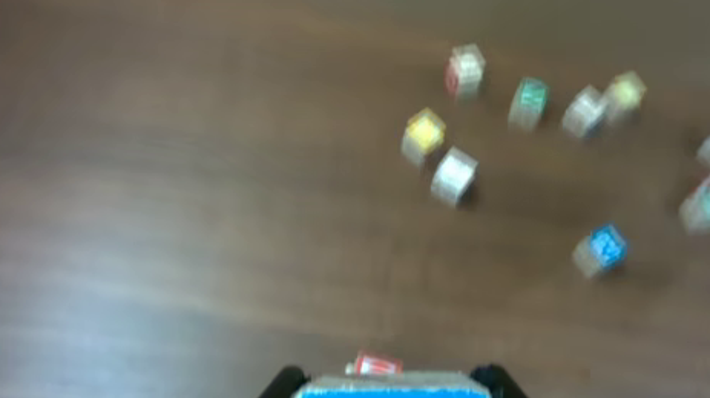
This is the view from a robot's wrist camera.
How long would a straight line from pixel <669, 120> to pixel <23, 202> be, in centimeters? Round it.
roughly 68 centimetres
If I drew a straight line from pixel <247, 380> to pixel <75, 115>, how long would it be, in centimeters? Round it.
roughly 31 centimetres
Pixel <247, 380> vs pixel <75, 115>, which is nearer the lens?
pixel <247, 380>
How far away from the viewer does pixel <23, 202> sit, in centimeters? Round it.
roughly 46 centimetres
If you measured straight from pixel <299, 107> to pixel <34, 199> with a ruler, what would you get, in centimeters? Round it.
roughly 26 centimetres
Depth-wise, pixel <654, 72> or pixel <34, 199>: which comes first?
pixel <34, 199>
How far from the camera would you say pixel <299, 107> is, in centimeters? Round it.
roughly 53 centimetres
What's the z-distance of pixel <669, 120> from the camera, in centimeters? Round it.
roughly 56 centimetres
